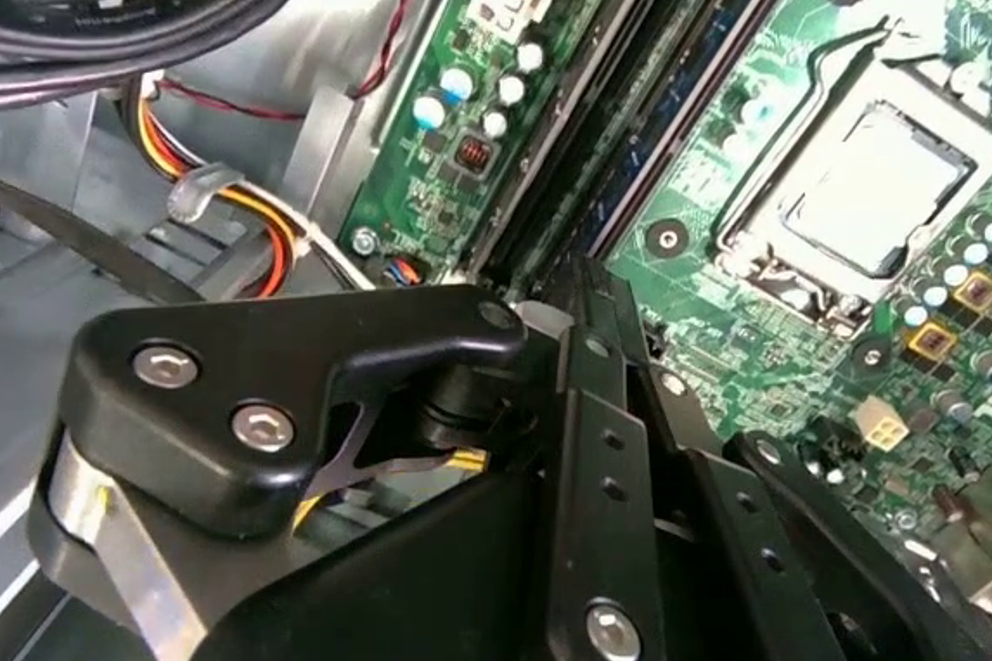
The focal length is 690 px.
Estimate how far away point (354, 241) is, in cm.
19.3
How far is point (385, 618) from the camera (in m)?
0.06
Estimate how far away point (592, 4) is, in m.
0.16
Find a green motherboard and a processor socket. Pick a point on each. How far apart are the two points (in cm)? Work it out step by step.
Green motherboard: pixel (909, 102), depth ≈ 16.8 cm
Processor socket: pixel (882, 158), depth ≈ 17.4 cm
Offset across the image ≈ 1.3 cm
Depth offset = 17.4 - 16.8 = 0.6 cm
Distance = √(offset across the image² + depth offset²) = √(1.3² + 0.6²) = 1.4 cm
